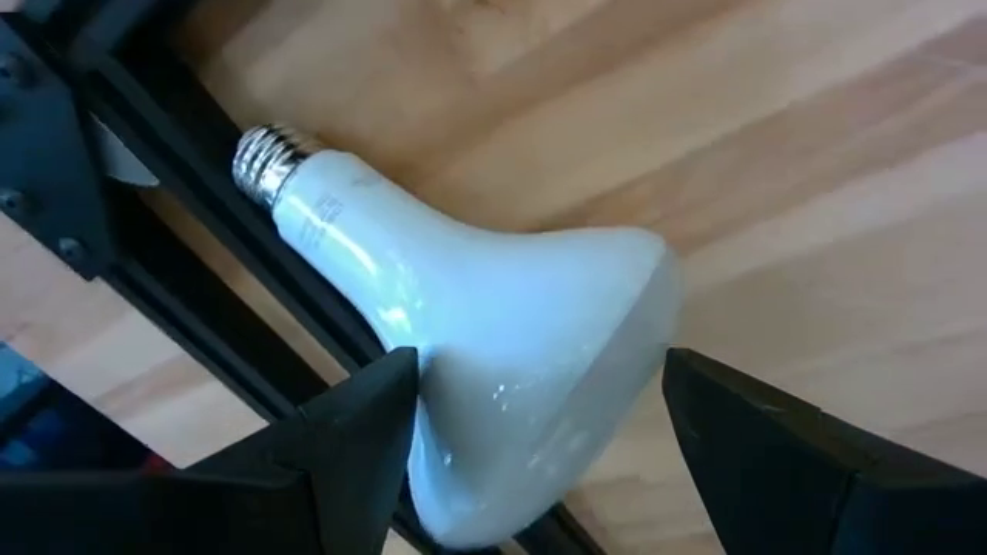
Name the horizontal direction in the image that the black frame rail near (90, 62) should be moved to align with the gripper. Right
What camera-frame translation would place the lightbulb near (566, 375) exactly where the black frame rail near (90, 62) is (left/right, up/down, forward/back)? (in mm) 119 millimetres to the left, 75 millimetres up, 26 millimetres forward
